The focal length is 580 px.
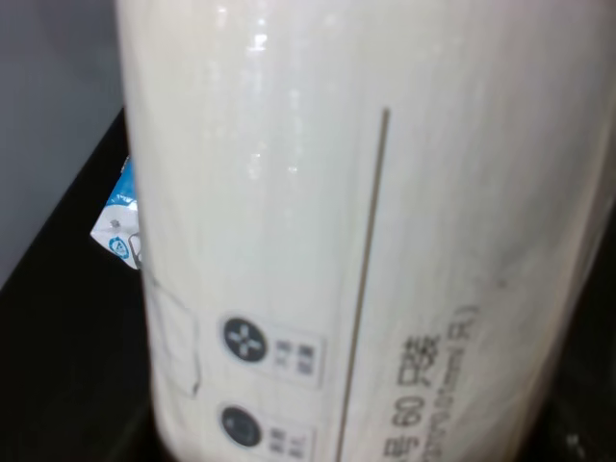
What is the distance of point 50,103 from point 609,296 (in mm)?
435

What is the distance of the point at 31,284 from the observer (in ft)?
1.503

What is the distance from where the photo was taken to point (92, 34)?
50.5 cm

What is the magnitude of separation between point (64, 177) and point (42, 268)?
0.083m

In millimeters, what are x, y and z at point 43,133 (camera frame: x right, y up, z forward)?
(-216, 77, 485)

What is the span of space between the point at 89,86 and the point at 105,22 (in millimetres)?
58

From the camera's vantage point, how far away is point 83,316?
43.2 centimetres

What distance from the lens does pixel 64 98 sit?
0.494 meters

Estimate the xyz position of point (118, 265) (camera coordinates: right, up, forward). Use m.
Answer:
(-0.142, -0.028, 0.444)

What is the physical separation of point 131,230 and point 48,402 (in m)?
0.157

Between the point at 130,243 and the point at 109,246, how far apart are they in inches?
0.51

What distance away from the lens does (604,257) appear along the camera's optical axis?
1.104 feet

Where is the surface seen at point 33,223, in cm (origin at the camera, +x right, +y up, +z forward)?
(-22.5, 0.3, 48.6)

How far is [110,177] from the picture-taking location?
1.588ft

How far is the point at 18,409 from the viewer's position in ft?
1.340

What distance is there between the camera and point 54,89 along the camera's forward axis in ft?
1.599

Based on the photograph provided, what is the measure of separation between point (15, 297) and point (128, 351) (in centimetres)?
11.6

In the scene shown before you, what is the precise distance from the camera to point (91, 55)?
1.658ft
